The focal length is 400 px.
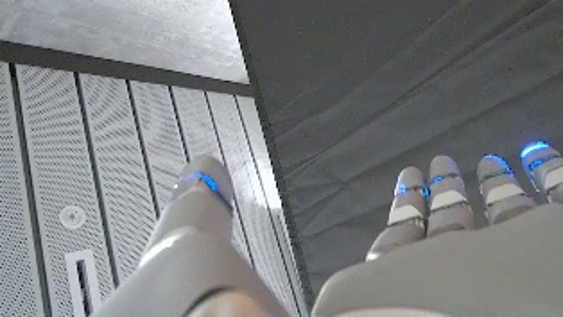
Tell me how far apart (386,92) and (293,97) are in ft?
0.93

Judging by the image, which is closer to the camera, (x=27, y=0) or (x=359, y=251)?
(x=359, y=251)

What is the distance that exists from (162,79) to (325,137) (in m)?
1.16

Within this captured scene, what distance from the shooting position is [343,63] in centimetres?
90.9

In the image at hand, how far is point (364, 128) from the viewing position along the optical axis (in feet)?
2.85

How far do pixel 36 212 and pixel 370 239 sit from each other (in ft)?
3.46

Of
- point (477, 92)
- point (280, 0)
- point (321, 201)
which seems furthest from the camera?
point (280, 0)

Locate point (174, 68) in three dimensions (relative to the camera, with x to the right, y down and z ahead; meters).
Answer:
(-0.482, -0.389, 1.930)

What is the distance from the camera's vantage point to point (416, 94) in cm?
77.5

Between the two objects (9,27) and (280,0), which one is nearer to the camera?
(280,0)

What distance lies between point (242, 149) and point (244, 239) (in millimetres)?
422

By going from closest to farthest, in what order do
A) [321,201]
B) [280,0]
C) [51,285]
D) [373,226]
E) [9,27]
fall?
[373,226] < [321,201] < [280,0] < [51,285] < [9,27]

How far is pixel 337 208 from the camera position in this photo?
3.035ft

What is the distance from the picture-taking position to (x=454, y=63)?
0.71 m

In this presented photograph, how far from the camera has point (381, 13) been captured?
82.8 cm

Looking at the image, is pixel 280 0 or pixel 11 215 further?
pixel 11 215

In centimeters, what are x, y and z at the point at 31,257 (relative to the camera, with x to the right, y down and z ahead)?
(-71.4, 25.9, 130.7)

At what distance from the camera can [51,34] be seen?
1.53 metres

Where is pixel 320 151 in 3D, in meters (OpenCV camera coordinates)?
(0.099, -0.017, 0.964)

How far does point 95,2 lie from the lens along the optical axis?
4.750 feet

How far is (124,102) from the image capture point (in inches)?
67.45

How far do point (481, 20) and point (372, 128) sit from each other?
302 mm

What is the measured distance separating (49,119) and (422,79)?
129.2 cm
